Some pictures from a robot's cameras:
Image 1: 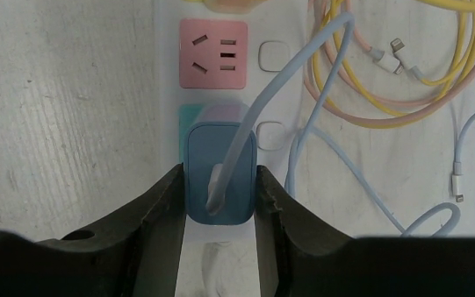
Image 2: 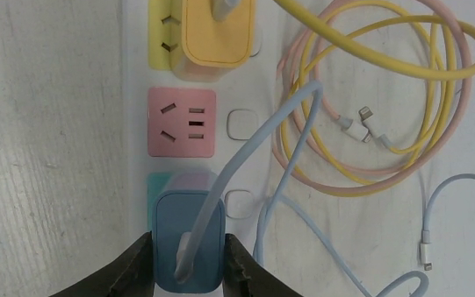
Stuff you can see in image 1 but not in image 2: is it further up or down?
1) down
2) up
1) down
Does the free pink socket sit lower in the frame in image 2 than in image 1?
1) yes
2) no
1) yes
